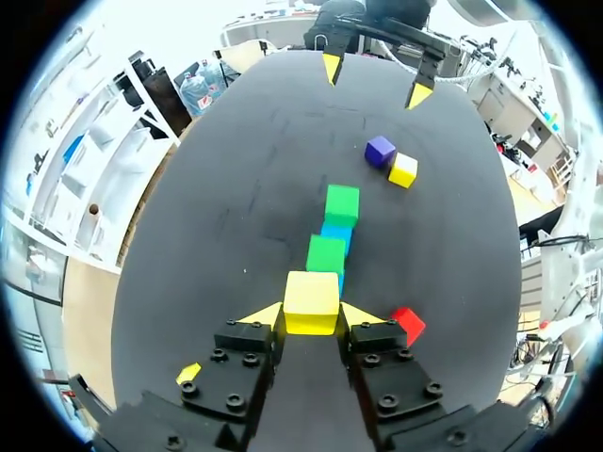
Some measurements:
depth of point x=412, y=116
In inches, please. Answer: I'd say 12.2 in.
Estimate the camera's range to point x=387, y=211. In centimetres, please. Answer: Close to 23.9 cm.
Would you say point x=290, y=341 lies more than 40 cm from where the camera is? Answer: no
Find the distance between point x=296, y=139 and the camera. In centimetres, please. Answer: Roughly 28.9 cm.
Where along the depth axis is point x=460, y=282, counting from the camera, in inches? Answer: Its depth is about 7.9 in.
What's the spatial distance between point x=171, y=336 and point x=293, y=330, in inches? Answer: It's about 8.3 in.
